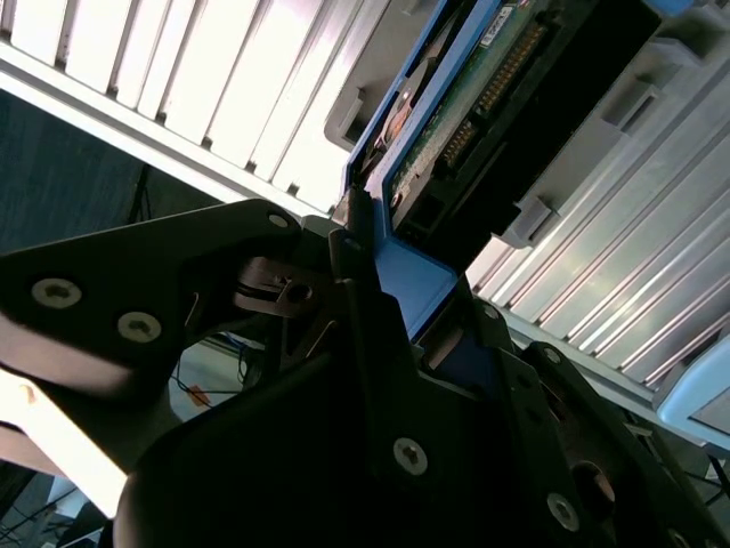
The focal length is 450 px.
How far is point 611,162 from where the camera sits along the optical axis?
374 mm

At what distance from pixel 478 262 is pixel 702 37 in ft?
0.740

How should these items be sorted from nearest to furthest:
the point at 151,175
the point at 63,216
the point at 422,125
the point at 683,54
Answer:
the point at 422,125
the point at 683,54
the point at 151,175
the point at 63,216

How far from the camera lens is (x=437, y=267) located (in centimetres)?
12.8

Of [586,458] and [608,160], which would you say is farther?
[608,160]

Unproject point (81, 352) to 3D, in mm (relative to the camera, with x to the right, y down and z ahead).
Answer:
(-39, 11, 62)

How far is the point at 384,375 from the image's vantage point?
0.078m

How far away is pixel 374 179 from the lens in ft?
0.566

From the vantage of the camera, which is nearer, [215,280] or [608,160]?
[215,280]

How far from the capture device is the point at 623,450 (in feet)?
0.317

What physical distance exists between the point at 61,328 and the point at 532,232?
36.4 cm

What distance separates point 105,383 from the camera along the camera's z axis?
0.065m

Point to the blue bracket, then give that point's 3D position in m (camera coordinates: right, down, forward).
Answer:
(416, 280), at (0.015, 0.003, 0.131)

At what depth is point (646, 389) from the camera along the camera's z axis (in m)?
0.503

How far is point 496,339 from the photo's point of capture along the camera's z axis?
115 mm

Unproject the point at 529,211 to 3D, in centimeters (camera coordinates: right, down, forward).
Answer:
(14.0, -5.0, 38.0)

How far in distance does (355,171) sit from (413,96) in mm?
50

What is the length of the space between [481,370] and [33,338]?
8.4 centimetres
